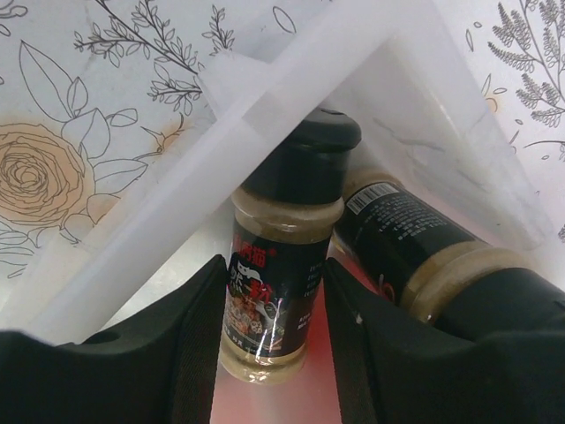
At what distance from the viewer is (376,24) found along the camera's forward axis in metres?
0.07

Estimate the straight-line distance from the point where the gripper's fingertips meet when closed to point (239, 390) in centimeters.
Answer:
8.6

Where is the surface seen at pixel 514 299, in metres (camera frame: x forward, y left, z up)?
(0.087, -0.054, -0.020)

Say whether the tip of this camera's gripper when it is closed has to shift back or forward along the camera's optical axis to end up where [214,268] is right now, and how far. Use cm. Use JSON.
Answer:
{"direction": "back", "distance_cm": 2.1}

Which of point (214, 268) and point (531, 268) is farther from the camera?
point (214, 268)

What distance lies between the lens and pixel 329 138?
106mm

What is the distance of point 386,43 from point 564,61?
6.02 inches

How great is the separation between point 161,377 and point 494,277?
81 millimetres

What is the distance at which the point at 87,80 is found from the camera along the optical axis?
12.6 cm

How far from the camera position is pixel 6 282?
14.8cm

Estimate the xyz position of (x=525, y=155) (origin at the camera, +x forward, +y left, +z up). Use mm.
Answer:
(189, -122, 29)

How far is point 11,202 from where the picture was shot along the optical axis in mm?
136

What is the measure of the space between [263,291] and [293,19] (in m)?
0.10

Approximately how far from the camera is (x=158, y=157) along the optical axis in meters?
0.14

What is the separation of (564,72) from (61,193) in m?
0.22

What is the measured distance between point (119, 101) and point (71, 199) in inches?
1.64

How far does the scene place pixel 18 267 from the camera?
0.15 m

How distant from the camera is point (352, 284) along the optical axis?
113mm

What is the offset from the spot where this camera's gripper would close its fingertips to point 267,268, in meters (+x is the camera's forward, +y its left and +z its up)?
(-0.025, 0.002, 0.002)

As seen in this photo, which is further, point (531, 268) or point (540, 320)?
point (531, 268)

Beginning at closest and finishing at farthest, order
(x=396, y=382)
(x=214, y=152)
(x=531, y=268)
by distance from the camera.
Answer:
(x=396, y=382)
(x=214, y=152)
(x=531, y=268)

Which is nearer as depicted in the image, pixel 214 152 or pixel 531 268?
pixel 214 152

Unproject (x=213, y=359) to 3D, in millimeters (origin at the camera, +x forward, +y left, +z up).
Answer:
(110, 20, -43)

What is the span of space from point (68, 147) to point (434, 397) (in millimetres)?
136

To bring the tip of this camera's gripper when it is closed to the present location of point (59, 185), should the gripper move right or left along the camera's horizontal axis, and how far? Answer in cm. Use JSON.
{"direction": "left", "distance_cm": 7.9}

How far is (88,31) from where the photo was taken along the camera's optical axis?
12.1cm

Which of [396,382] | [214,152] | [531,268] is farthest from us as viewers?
[531,268]
